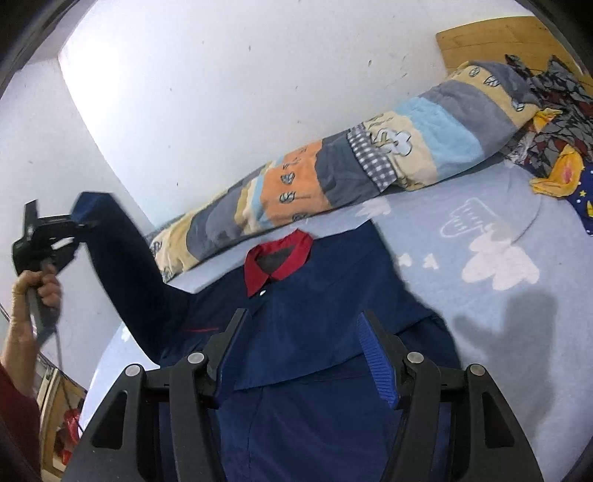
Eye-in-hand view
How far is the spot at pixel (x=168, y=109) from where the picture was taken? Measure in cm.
82.2 centimeters
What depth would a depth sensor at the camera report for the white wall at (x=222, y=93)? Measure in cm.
80.5 centimeters
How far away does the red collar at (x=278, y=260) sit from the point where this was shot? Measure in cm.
49.2 centimeters
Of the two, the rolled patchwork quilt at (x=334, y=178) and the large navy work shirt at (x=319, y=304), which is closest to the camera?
the large navy work shirt
